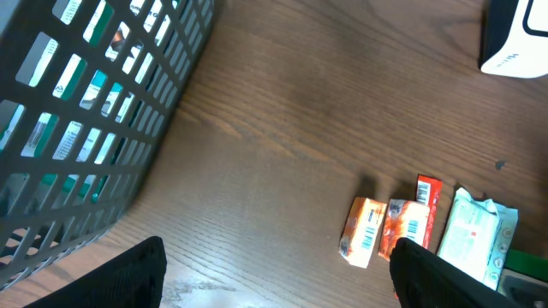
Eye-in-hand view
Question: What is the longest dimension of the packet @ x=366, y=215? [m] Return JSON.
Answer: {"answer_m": 0.073}

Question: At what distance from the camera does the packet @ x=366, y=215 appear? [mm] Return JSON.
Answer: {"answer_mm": 308}

